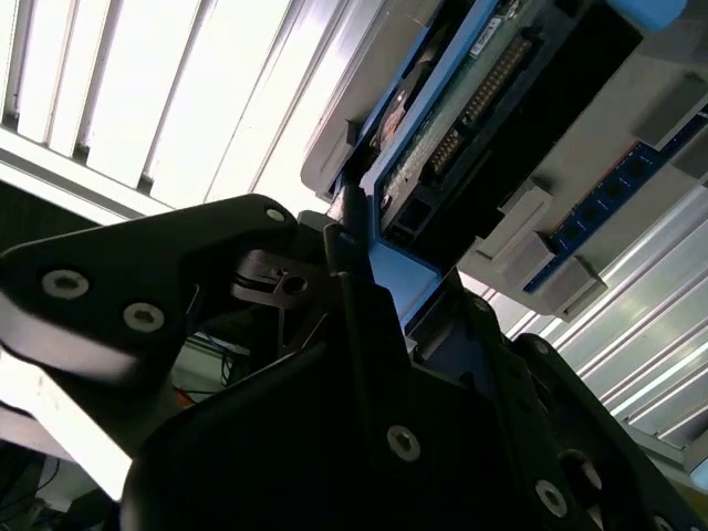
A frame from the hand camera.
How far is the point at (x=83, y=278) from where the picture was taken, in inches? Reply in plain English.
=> The z-distance from the camera to the point at (x=83, y=278) is 2.9 inches.
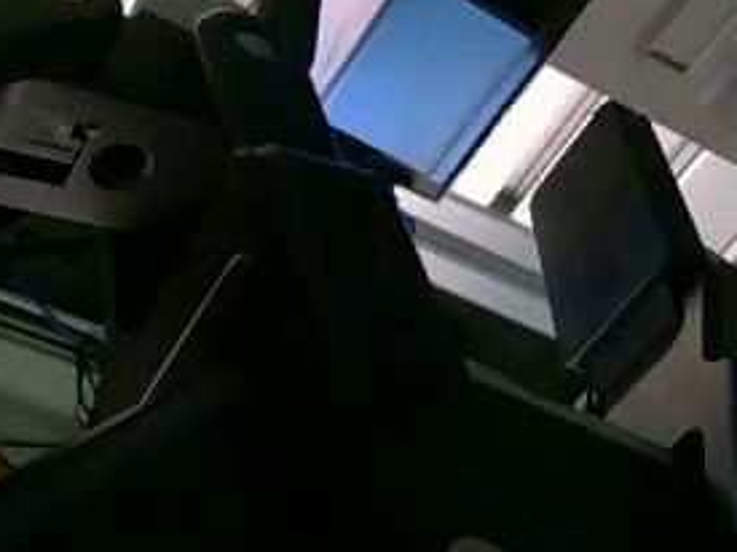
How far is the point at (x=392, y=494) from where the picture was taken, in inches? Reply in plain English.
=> The z-distance from the camera to the point at (x=392, y=494) is 2.8 inches.
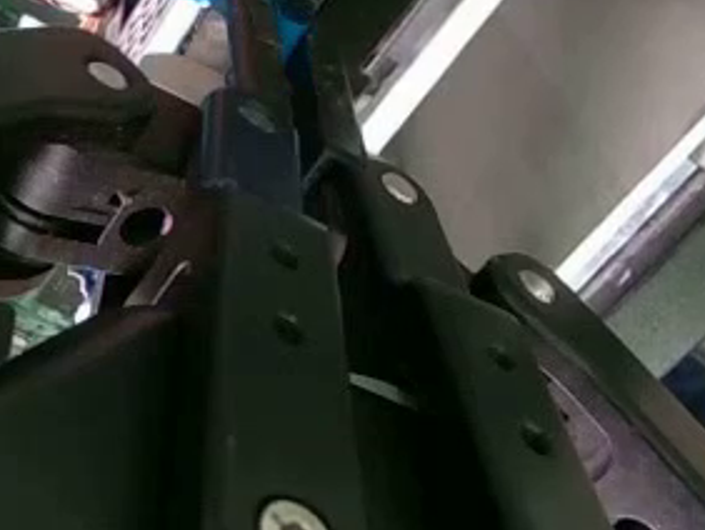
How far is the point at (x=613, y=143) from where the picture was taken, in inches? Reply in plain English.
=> The z-distance from the camera to the point at (x=613, y=143) is 8.6 inches.
